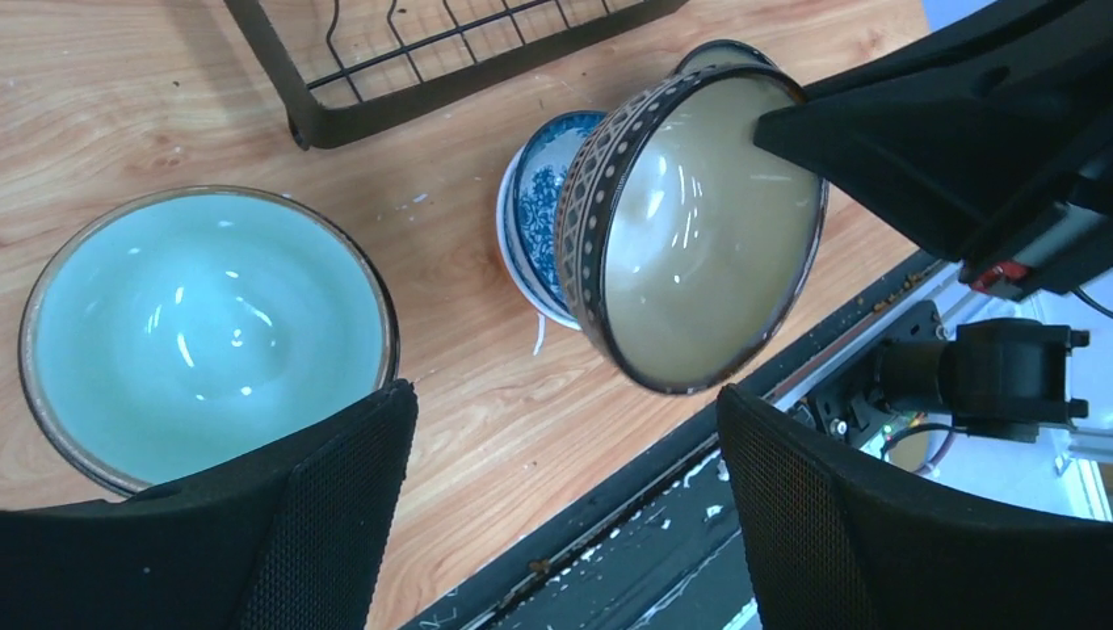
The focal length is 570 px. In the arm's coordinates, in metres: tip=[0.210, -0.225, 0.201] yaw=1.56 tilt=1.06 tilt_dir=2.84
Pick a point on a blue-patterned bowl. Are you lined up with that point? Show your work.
Blue-patterned bowl: pixel (550, 150)
Where the gripper would land if lowered vertically: (407, 385)
Offset right in the image: about 0.053 m
Offset up in the image: about 0.125 m
Image right, in the arm's axes = (cos(yaw), sin(yaw)) = (cos(1.56), sin(1.56)) = (0.011, 1.000)
Image up, in the arm's axes = (-sin(yaw), cos(yaw)) = (-1.000, 0.011)
Move = offset right * image right + offset up * image up = 0.053 * (0.011, 1.000) + 0.125 * (-1.000, 0.011) = (-0.124, 0.054) m
Goal = tip + move = (0.210, -0.225) + (-0.124, 0.054) = (0.086, -0.171) m
Distance to move = sqrt((-0.124)^2 + 0.054^2) = 0.135 m
Lined up (within 0.02 m)? 0.135 >= 0.02, so no
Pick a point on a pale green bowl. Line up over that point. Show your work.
Pale green bowl: pixel (210, 328)
Where the gripper would land if lowered vertically: (407, 385)
Offset right in the image: about -0.094 m
Offset up in the image: about 0.023 m
Image right, in the arm's axes = (cos(yaw), sin(yaw)) = (cos(1.56), sin(1.56)) = (0.011, 1.000)
Image up, in the arm's axes = (-sin(yaw), cos(yaw)) = (-1.000, 0.011)
Move = offset right * image right + offset up * image up = -0.094 * (0.011, 1.000) + 0.023 * (-1.000, 0.011) = (-0.024, -0.094) m
Goal = tip + move = (0.210, -0.225) + (-0.024, -0.094) = (0.186, -0.319) m
Distance to move = sqrt((-0.024)^2 + (-0.094)^2) = 0.097 m
Lined up to begin with (within 0.02 m)? 0.097 >= 0.02, so no
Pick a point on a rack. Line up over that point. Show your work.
Rack: pixel (453, 46)
Where the gripper would land if lowered vertically: (407, 385)
Offset right in the image: about 0.014 m
Offset up in the image: about 0.204 m
Image right, in the arm's axes = (cos(yaw), sin(yaw)) = (cos(1.56), sin(1.56)) = (0.011, 1.000)
Image up, in the arm's axes = (-sin(yaw), cos(yaw)) = (-1.000, 0.011)
Move = offset right * image right + offset up * image up = 0.014 * (0.011, 1.000) + 0.204 * (-1.000, 0.011) = (-0.204, 0.016) m
Goal = tip + move = (0.210, -0.225) + (-0.204, 0.016) = (0.006, -0.209) m
Distance to move = sqrt((-0.204)^2 + 0.016^2) = 0.205 m
Lined up to begin with (within 0.02 m)? 0.205 >= 0.02, so no
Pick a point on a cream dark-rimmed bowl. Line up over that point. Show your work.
Cream dark-rimmed bowl: pixel (689, 215)
Where the gripper would land if lowered vertically: (407, 385)
Offset right in the image: about 0.076 m
Offset up in the image: about 0.072 m
Image right, in the arm's axes = (cos(yaw), sin(yaw)) = (cos(1.56), sin(1.56)) = (0.011, 1.000)
Image up, in the arm's axes = (-sin(yaw), cos(yaw)) = (-1.000, 0.011)
Move = offset right * image right + offset up * image up = 0.076 * (0.011, 1.000) + 0.072 * (-1.000, 0.011) = (-0.071, 0.077) m
Goal = tip + move = (0.210, -0.225) + (-0.071, 0.077) = (0.139, -0.148) m
Distance to move = sqrt((-0.071)^2 + 0.077^2) = 0.105 m
Lined up to begin with (within 0.02 m)? 0.105 >= 0.02, so no
